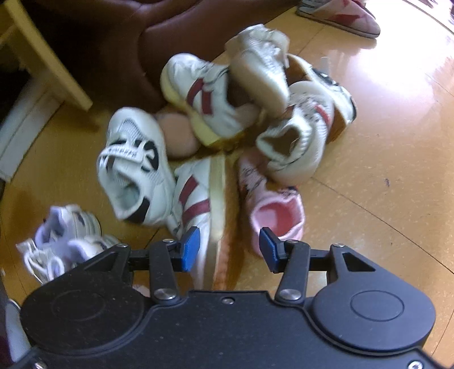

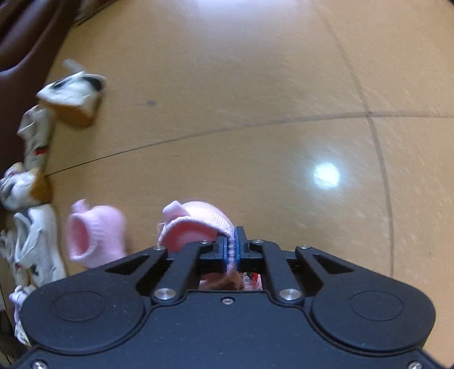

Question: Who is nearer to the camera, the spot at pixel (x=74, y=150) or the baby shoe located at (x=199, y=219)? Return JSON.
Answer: {"value": "baby shoe located at (x=199, y=219)"}

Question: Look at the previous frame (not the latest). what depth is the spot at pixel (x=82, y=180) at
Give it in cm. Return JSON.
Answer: {"value_cm": 30.2}

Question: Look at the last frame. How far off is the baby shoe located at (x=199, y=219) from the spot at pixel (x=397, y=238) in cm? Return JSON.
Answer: {"value_cm": 18.3}

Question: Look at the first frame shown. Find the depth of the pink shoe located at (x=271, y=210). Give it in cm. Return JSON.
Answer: {"value_cm": 18.9}

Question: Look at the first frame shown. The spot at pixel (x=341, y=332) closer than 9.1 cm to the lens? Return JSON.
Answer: {"value": true}

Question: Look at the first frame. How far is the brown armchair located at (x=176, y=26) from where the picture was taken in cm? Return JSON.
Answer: {"value_cm": 24.2}

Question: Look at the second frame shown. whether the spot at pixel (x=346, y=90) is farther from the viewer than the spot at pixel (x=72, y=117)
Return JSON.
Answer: {"value": false}

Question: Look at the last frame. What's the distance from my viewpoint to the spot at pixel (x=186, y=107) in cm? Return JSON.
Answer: {"value_cm": 20.9}

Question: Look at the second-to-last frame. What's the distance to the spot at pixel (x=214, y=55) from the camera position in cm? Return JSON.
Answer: {"value_cm": 36.0}

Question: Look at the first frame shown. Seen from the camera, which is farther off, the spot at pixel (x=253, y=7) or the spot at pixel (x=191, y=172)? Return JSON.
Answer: {"value": "spot at pixel (x=253, y=7)"}

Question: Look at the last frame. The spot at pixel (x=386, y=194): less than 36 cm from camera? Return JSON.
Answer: {"value": true}

